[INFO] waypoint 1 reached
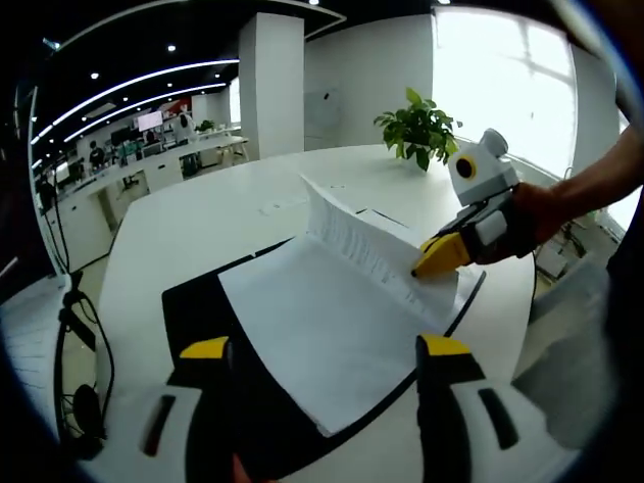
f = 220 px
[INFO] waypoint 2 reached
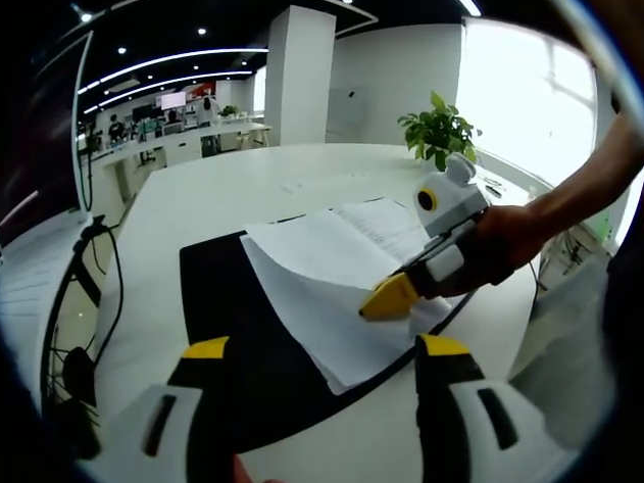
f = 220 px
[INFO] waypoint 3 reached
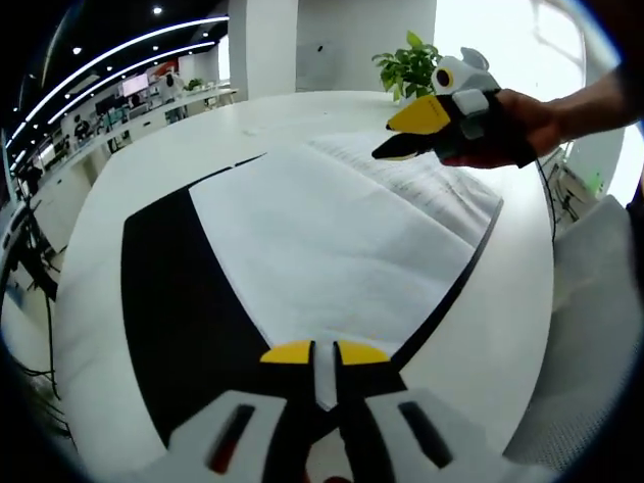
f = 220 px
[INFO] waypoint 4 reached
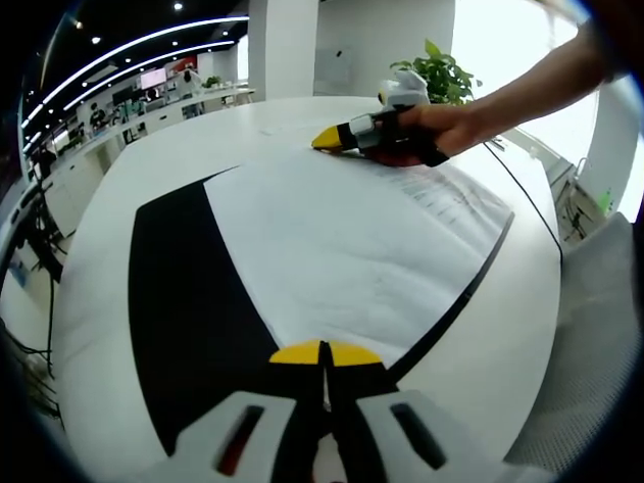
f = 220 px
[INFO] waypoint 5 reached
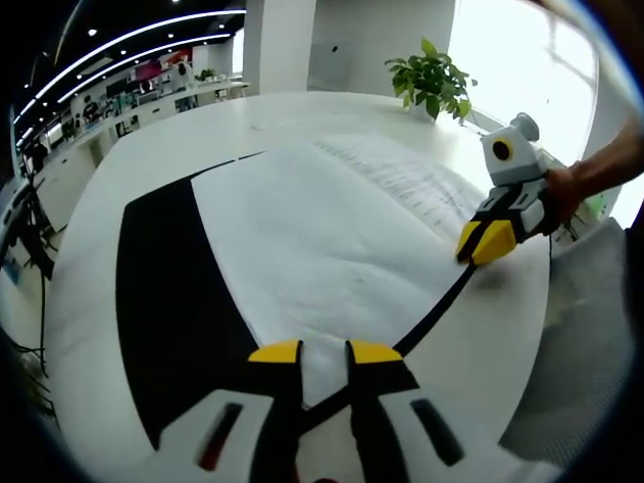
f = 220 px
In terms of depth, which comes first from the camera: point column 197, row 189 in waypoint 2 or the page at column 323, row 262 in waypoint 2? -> the page at column 323, row 262 in waypoint 2
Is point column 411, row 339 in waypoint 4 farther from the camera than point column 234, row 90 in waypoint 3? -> nope
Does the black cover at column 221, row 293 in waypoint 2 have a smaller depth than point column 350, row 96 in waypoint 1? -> yep
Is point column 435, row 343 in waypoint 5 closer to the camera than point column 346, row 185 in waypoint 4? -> yep
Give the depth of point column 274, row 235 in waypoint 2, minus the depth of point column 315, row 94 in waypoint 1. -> -2577 millimetres
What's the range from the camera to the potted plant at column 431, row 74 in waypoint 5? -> approx. 572 millimetres
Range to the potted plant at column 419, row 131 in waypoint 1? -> approx. 742 millimetres
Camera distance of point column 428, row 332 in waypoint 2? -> approx. 215 millimetres
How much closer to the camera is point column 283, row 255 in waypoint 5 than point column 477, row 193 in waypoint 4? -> 88 millimetres
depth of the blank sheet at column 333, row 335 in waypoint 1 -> approx. 239 millimetres
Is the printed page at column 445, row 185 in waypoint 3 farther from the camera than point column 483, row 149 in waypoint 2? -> nope
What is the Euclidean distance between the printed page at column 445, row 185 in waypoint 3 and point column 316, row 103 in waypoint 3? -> approx. 632 millimetres
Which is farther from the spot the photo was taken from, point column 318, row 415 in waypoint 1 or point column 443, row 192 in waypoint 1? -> point column 443, row 192 in waypoint 1
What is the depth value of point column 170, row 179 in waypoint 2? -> approx. 619 millimetres
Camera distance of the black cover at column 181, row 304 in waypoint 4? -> approx. 132 millimetres
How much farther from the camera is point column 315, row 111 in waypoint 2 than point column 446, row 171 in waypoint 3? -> 2358 millimetres
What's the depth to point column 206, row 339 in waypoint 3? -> approx. 119 millimetres
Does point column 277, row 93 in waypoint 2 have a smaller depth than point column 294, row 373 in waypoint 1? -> nope
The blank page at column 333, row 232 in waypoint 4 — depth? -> approx. 189 millimetres
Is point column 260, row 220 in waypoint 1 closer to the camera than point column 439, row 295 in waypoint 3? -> nope
